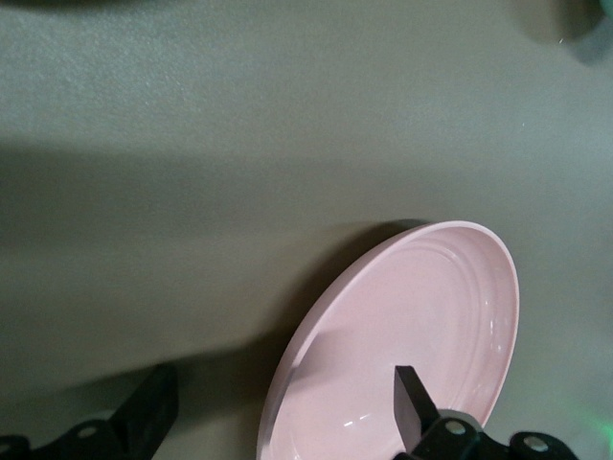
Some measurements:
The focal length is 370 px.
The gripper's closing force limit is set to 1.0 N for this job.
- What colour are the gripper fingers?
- Black
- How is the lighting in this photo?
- The lighting is fairly dim, with soft shadows across the surface and a few bright glints.
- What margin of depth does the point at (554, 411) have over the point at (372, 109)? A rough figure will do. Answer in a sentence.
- Depth difference is 263 mm.
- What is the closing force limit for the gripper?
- 1.0 N
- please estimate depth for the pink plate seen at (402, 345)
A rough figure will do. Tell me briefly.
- 223 mm, roughly.
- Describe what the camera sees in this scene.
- A shiny pink plate is tilted up near the bottom of the view, with a dark gripper finger overlapping it and another finger at the lower left. Behind it is a plain greyish surface with soft shadows. Part of a teal object shows at the top right corner.
